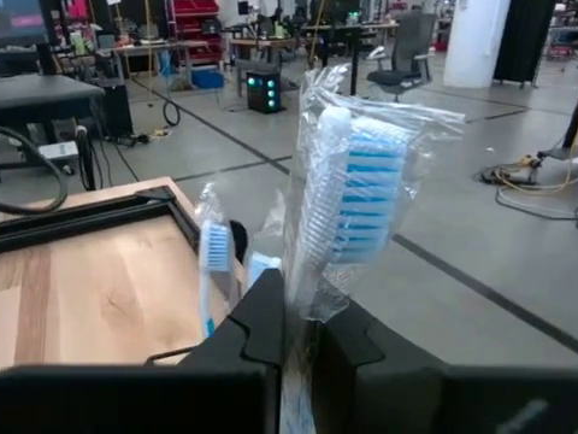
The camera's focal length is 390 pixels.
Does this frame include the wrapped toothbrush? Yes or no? yes
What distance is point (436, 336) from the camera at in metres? 1.58 m
